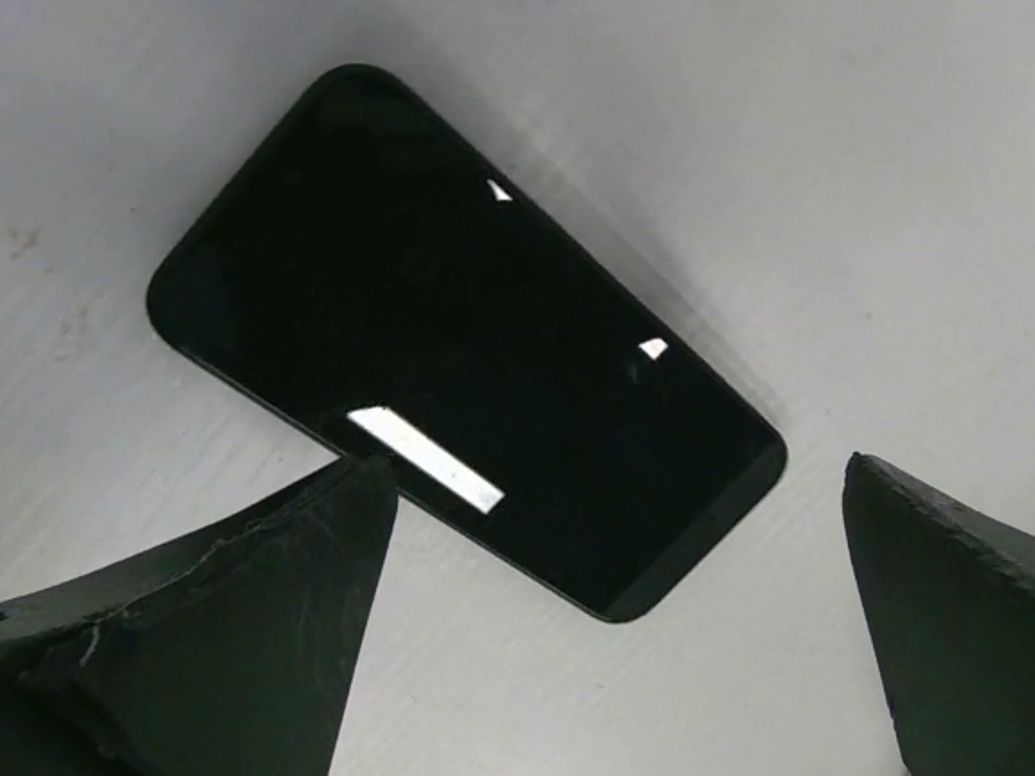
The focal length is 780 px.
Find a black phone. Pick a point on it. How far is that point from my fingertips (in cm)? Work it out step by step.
Where the fingertips would meet: at (612, 475), depth ≈ 14.9 cm
Black phone: at (373, 288), depth ≈ 16.5 cm
Ahead = object depth − fingertip depth = 16.5 − 14.9 = 1.6 cm
Right of the fingertips ≈ -5.1 cm
Down from the fingertips ≈ -3.7 cm
Straight-line distance = √(ahead² + right² + down²) = √(1.6² + (-5.1)² + (-3.7)²) = 6.5 cm
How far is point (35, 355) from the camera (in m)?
0.156
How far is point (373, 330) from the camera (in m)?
0.168
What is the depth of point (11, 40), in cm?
13.7
